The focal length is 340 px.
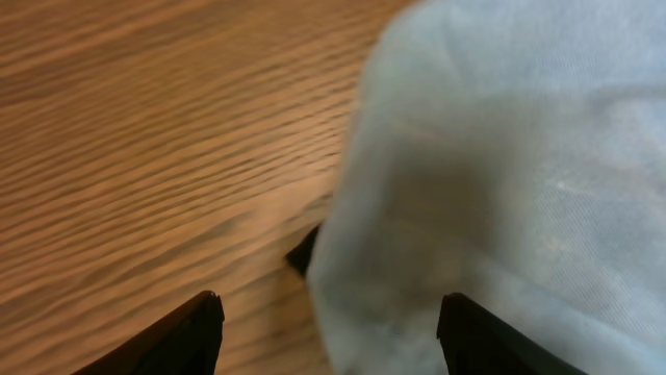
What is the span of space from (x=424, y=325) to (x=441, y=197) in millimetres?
41

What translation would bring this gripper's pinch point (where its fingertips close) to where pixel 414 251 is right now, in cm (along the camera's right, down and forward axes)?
(2.6, -1.5, 0.8)

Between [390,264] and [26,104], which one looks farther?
[26,104]

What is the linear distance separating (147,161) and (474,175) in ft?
0.429

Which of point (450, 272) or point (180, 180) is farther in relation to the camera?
point (180, 180)

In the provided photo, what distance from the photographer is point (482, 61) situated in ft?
0.350

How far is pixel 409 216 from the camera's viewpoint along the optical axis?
10.2cm

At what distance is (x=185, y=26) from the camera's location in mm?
143

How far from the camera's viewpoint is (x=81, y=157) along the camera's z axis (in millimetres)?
149

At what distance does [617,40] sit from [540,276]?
3.15 inches

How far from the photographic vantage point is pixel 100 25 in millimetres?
147

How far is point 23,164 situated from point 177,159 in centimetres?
7.4

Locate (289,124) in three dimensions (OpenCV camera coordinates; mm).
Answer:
(-17, -25, 139)

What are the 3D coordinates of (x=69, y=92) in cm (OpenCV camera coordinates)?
(-11.6, -4.2, 14.9)

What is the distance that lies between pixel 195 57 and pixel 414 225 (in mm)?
114

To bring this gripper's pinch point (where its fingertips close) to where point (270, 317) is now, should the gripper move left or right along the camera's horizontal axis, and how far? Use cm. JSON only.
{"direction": "left", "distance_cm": 2.5}

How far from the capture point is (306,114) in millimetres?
138

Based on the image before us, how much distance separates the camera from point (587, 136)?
9.8 centimetres

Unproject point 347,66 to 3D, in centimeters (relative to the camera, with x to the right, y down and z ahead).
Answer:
(0.7, -4.8, 13.6)

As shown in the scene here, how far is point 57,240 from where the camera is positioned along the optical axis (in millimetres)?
151

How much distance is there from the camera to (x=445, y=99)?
0.106m

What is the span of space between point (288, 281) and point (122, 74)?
0.115 metres

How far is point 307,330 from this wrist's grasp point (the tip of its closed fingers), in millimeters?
53

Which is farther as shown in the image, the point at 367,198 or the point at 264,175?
the point at 264,175

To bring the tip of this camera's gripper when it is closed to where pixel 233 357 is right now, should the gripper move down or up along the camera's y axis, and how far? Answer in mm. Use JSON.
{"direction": "down", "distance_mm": 39}
